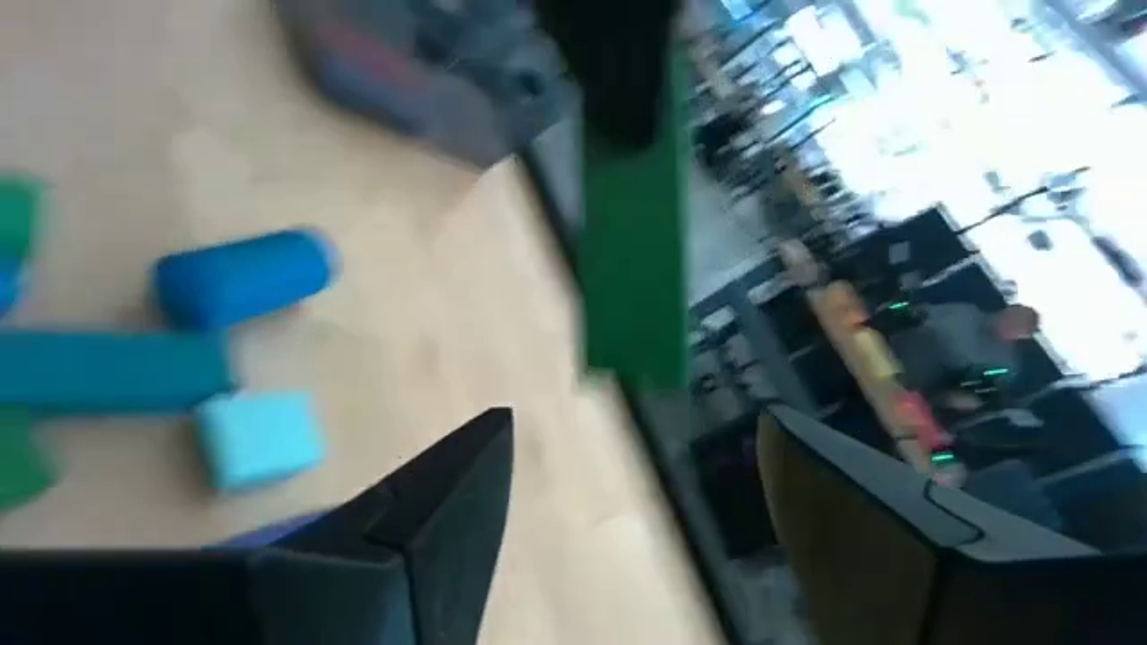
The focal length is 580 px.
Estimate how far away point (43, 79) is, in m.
0.222
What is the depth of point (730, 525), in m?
2.359
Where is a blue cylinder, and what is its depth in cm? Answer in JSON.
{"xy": [242, 278], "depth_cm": 21.4}
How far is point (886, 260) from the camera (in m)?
3.195
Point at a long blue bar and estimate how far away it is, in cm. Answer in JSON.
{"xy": [108, 373], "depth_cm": 17.5}
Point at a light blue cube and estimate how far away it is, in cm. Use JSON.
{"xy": [260, 439], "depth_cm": 19.8}
